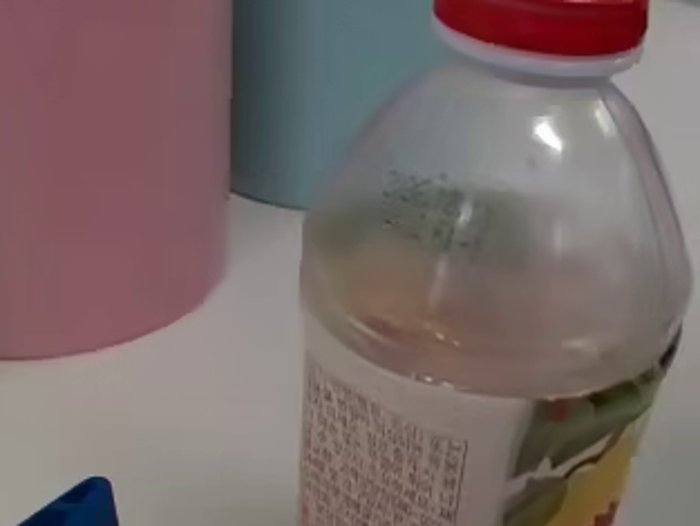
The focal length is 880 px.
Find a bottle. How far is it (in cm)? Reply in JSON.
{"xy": [493, 310], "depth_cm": 12.7}
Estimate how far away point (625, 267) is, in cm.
13.1
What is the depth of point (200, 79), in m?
0.326
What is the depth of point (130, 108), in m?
0.302
